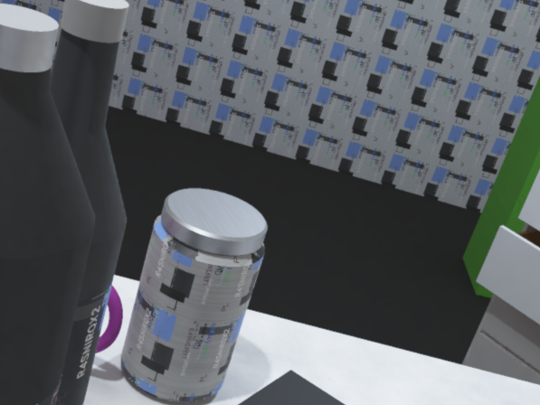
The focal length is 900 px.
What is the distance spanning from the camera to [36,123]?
0.339 metres

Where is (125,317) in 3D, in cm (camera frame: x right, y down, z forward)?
(-11.9, 9.5, 74.0)

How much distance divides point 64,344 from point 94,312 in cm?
9.9

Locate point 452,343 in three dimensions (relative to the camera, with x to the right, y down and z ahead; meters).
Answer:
(0.558, 0.432, 2.748)

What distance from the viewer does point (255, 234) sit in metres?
0.618

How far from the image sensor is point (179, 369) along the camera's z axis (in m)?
0.639

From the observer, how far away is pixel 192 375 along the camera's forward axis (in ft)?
2.113

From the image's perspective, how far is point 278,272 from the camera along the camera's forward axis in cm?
284.8

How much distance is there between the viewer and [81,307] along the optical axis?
47.3 cm

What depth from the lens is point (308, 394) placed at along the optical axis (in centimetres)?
57.8

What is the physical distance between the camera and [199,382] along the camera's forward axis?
0.650 m

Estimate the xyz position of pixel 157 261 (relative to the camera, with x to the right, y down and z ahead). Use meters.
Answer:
(-0.078, 0.041, 0.621)

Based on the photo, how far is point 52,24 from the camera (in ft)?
1.109

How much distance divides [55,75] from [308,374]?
389 millimetres
